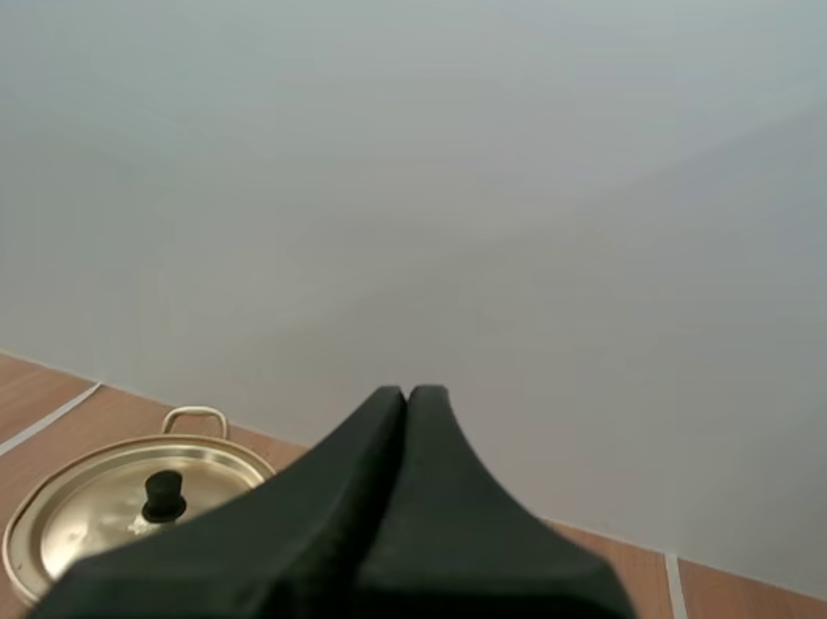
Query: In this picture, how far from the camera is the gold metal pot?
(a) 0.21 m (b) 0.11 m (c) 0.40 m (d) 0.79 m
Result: (c) 0.40 m
